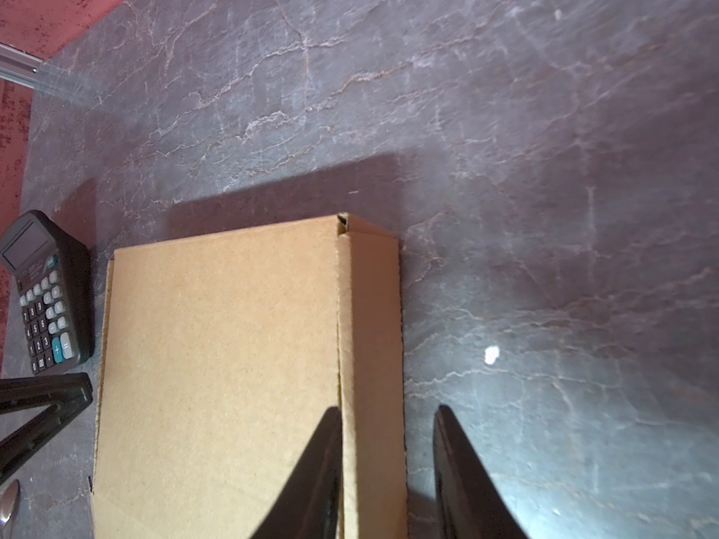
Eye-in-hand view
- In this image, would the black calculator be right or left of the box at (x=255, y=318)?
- left
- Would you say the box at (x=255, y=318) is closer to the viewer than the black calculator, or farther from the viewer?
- closer
